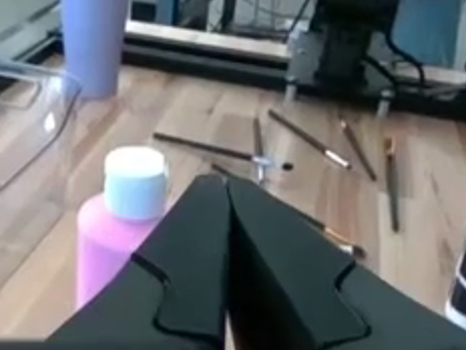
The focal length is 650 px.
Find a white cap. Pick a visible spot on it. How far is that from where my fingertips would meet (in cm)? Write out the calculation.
Where the fingertips would meet: pixel (227, 220), depth: about 11.0 cm
White cap: pixel (133, 161), depth: about 27.6 cm
Ahead = object depth - fingertip depth = 27.6 - 11.0 = 16.6 cm
Right of the fingertips: about -2.4 cm
Down from the fingertips: about 0.5 cm
Distance = sqrt(ahead^2 + right^2 + down^2) = sqrt(16.6^2 + (-2.4)^2 + 0.5^2) = 16.8 cm
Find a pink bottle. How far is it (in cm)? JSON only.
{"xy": [119, 214], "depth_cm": 27.7}
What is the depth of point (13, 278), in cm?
44.8
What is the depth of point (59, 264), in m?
0.465
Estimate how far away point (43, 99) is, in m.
0.691
